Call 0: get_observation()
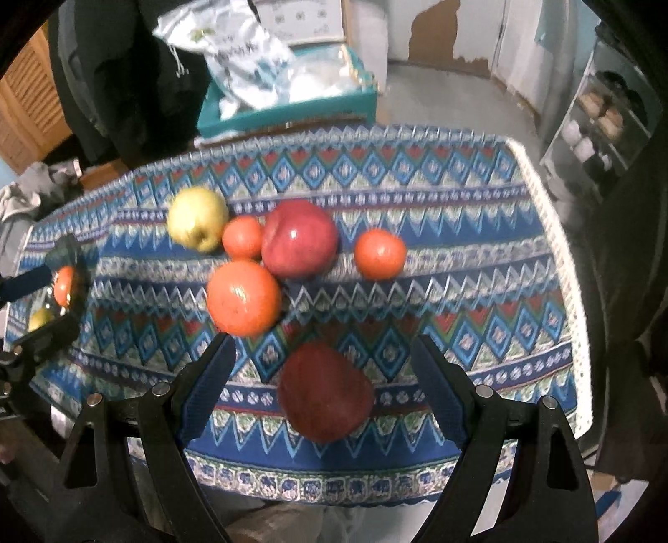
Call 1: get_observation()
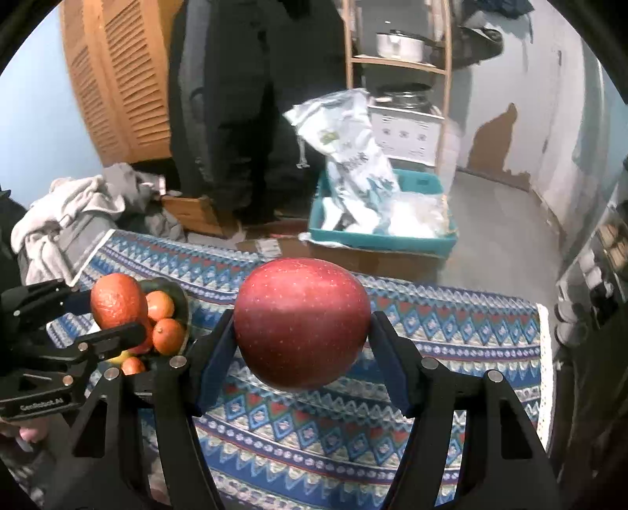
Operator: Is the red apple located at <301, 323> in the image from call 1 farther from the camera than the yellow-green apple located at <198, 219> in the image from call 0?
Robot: Nope.
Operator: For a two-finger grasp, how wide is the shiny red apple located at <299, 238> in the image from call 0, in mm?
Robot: 67 millimetres.
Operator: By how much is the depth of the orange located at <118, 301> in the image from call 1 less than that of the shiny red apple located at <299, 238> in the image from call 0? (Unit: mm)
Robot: 79 millimetres.
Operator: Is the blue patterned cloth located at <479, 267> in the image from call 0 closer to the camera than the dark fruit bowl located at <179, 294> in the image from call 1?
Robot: Yep.
